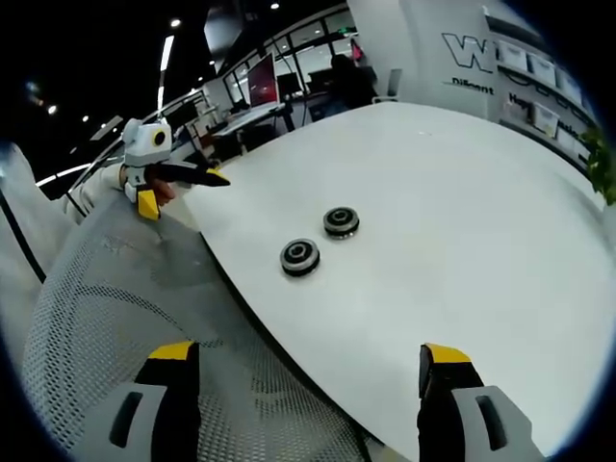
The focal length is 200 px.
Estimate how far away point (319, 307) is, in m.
0.187
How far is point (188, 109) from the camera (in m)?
2.439
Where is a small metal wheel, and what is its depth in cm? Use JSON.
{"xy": [300, 257], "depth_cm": 21.0}
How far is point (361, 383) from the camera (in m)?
0.129
